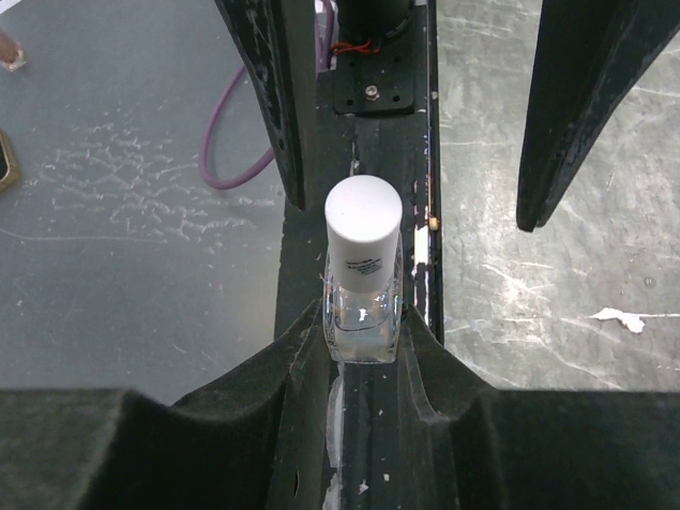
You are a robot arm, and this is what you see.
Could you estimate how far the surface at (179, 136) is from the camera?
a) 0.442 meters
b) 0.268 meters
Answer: a)
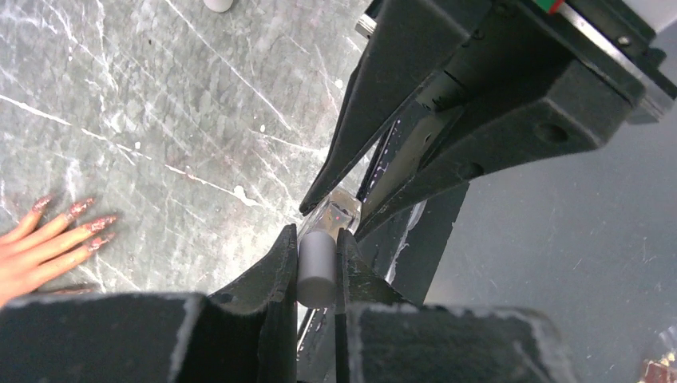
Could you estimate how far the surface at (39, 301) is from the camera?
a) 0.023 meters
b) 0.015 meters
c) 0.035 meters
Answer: c)
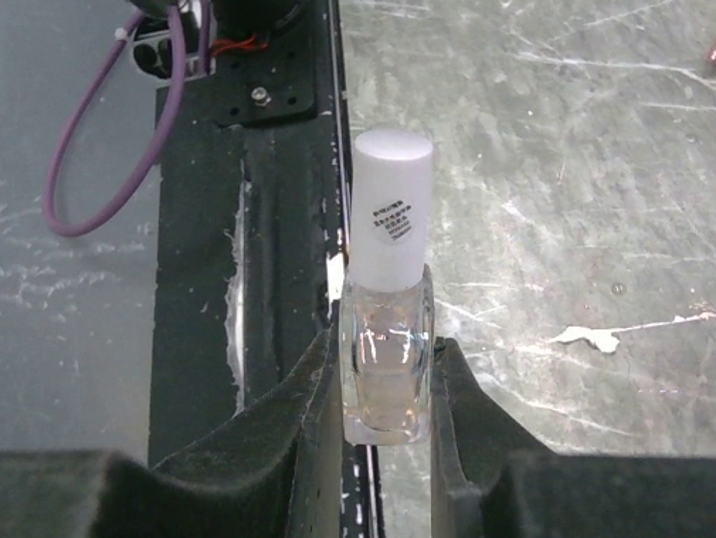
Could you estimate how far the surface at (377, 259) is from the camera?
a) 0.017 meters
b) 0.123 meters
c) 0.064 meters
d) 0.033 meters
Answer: b)
